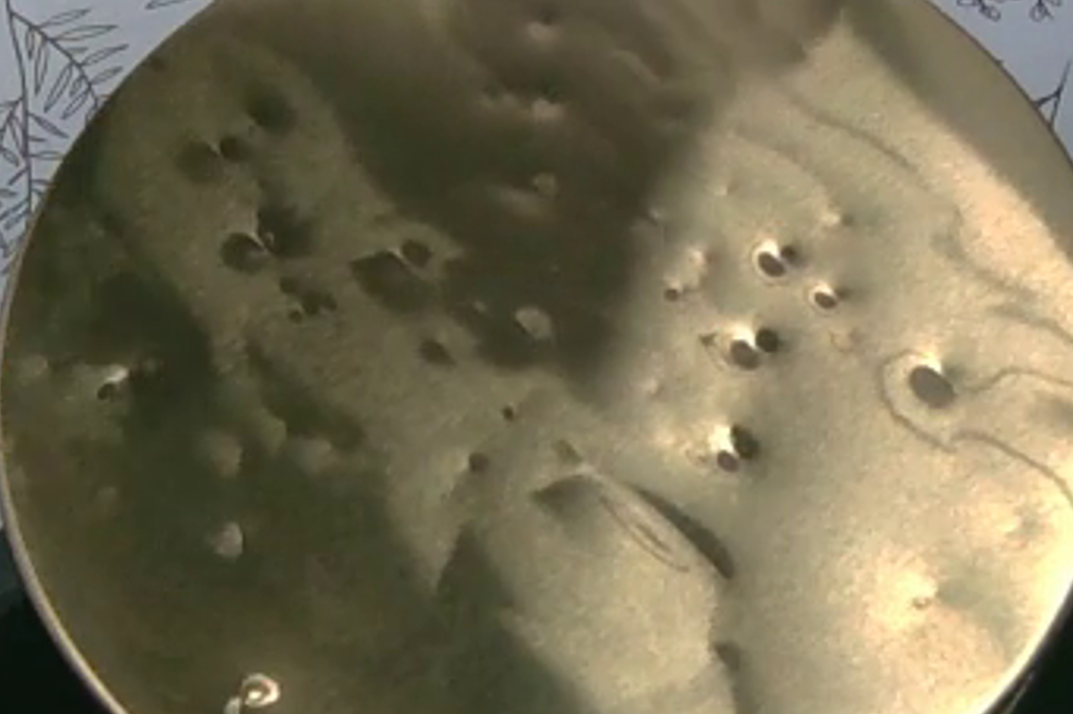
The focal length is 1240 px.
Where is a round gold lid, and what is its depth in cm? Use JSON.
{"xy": [561, 366], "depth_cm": 8.6}
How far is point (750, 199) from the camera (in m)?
0.092
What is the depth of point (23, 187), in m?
0.174
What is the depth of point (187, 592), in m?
0.079
